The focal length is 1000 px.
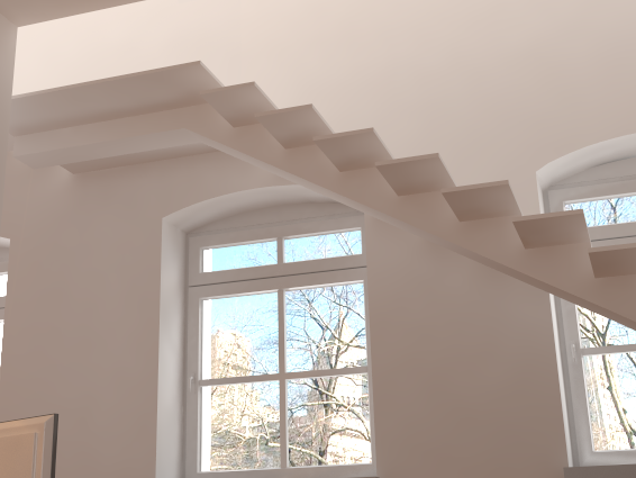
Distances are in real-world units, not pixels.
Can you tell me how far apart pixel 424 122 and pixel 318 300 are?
254 centimetres

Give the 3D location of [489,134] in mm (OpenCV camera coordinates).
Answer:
(977, -597, 5683)

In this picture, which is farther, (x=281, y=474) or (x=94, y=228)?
(x=94, y=228)

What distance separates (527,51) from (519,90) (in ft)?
0.81

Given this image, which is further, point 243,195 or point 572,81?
point 243,195

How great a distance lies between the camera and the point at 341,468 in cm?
576

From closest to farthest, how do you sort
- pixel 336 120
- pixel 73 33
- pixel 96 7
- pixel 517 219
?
1. pixel 517 219
2. pixel 96 7
3. pixel 336 120
4. pixel 73 33

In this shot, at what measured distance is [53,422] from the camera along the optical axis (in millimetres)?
3898

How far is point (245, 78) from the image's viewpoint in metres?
6.30

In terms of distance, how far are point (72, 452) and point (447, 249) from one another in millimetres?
2586

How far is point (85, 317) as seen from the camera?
6.18 metres

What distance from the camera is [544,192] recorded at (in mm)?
5854

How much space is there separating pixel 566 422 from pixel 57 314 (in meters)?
3.12

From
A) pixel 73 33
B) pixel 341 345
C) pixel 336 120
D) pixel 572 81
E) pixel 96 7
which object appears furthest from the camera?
pixel 341 345

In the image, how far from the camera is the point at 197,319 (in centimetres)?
630

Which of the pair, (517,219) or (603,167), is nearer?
(517,219)

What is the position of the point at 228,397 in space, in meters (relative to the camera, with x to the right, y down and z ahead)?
(-0.71, 1.26, 8.01)

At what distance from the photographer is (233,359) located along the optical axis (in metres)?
8.09

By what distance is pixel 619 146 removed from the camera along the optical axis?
220 inches

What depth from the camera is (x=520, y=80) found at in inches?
225

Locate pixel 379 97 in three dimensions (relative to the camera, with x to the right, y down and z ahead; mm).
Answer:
(368, -852, 5967)

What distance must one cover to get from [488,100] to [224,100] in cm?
160

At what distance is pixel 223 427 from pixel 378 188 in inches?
139
